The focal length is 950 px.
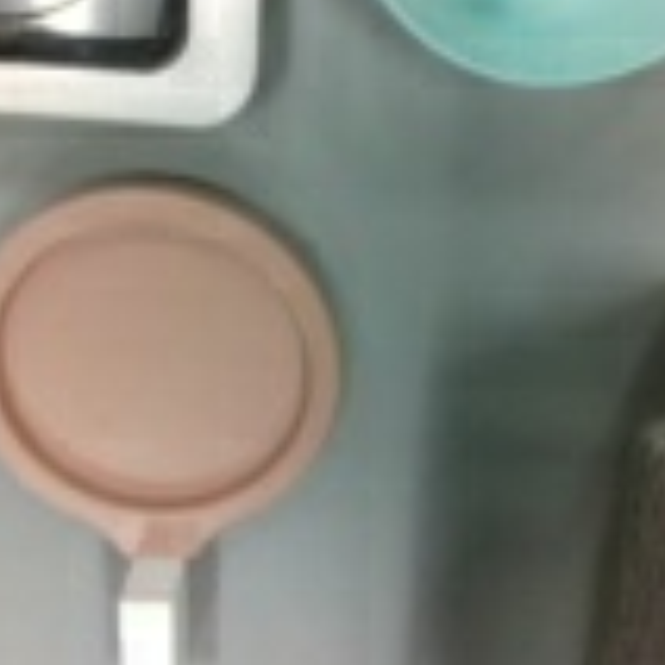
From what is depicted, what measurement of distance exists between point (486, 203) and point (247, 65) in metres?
0.10

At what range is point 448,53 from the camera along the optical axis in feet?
0.88

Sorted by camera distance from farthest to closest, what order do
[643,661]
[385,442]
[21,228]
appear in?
1. [385,442]
2. [21,228]
3. [643,661]

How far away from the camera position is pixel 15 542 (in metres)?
0.39

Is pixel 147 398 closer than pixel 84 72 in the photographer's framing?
No

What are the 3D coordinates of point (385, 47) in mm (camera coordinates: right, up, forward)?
(18, 93, 313)

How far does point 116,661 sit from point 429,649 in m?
0.13

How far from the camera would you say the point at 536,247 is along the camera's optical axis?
0.34m

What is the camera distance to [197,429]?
35.8 cm

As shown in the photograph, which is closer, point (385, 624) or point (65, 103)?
point (65, 103)

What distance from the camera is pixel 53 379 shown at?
0.35 meters

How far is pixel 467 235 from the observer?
33.8 centimetres

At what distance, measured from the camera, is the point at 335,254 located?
1.114 ft

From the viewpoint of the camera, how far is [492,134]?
0.33 m

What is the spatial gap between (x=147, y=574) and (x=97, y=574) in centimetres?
4.1

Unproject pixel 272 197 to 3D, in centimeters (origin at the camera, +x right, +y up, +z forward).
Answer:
(-2.1, 4.7, 33.1)

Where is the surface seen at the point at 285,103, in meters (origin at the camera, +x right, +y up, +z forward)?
(-0.016, 0.076, 0.320)

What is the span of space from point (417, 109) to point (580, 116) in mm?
56

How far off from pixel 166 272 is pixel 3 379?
0.07m

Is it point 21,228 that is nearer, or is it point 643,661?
point 643,661

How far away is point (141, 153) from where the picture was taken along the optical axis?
327 mm

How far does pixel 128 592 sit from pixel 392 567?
10.6 centimetres

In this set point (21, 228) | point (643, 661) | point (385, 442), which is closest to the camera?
point (643, 661)
